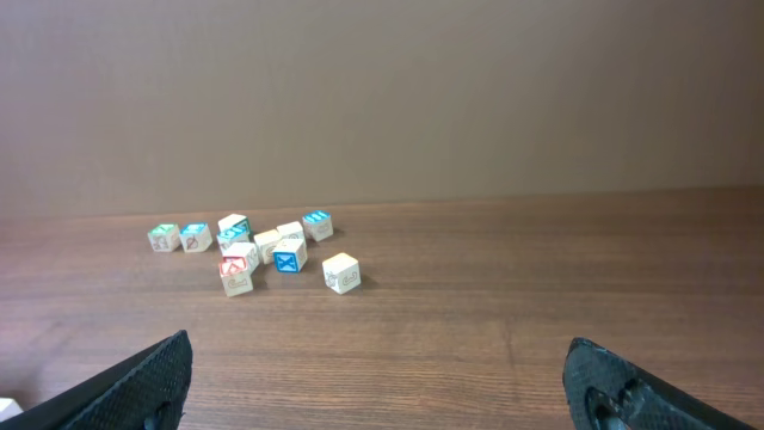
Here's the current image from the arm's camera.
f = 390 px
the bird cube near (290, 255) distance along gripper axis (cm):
32.4
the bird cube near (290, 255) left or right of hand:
left
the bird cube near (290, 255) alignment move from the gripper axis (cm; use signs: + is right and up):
(-10.6, -16.4)
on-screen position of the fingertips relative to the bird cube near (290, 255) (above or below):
below
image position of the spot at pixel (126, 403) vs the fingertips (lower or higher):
lower
